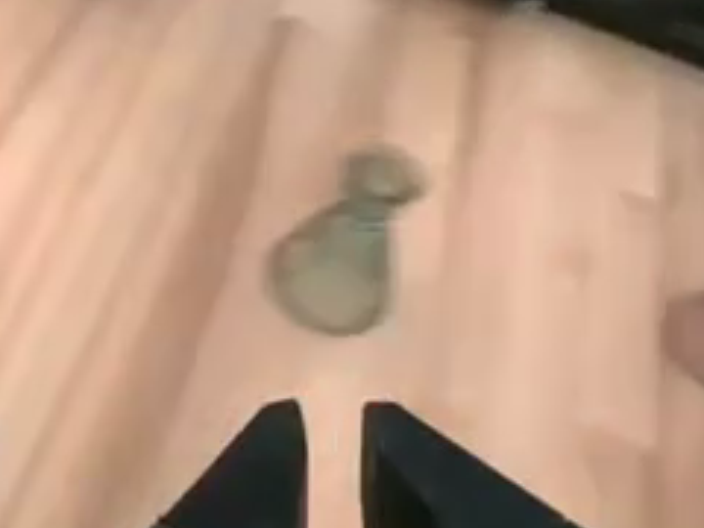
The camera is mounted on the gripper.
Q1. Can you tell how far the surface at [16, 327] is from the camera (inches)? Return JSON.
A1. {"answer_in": 17}

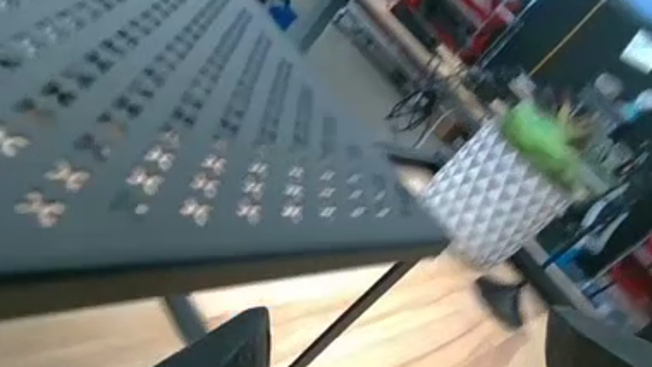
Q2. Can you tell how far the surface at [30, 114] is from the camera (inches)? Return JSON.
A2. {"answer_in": 4}

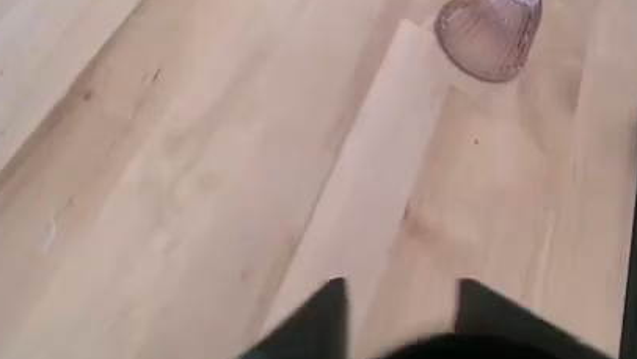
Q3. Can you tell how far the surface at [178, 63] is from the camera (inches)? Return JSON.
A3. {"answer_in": 11}

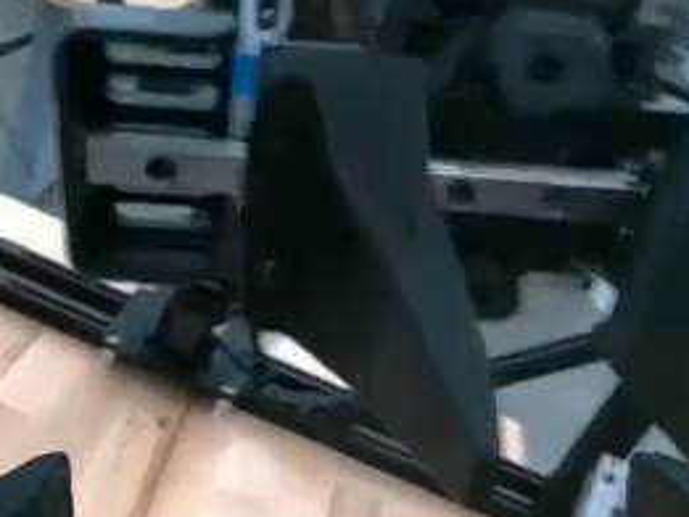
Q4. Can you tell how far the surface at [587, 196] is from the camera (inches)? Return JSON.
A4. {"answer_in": 7}

